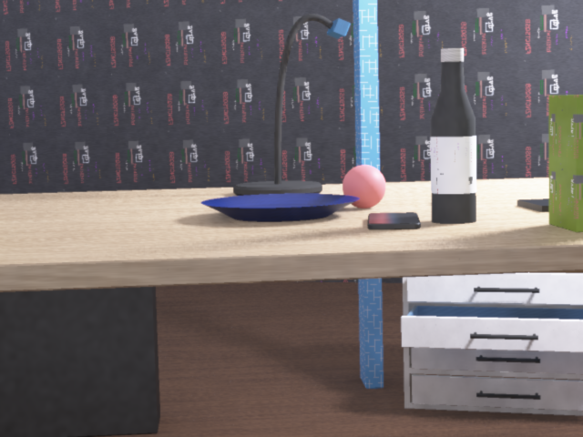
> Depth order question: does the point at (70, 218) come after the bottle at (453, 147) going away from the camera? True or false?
true
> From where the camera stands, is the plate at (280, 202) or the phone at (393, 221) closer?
The phone is the nearer one.
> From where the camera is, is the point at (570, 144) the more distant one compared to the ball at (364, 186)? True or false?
false
